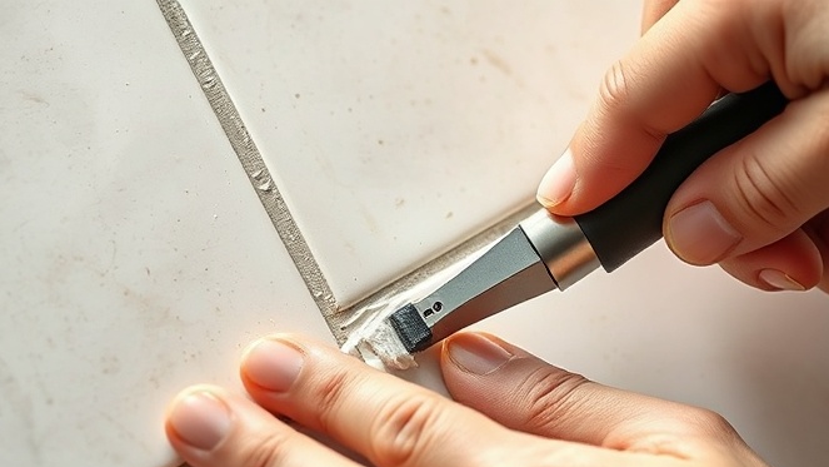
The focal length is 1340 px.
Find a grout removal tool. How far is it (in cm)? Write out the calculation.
Pixel: (574, 237)
Endpoints: (379, 357), (784, 98)
Span in pixels = √((784 − 379)² + (357 − 98)²) = 481 px
Actual span ≈ 14.5 cm
Distance from the camera = focal length × actual span / span in pixels = 1340 × 14.5 / 481 = 40.4 cm
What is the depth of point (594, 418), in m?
0.42
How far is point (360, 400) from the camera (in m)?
0.41
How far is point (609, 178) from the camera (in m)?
0.40
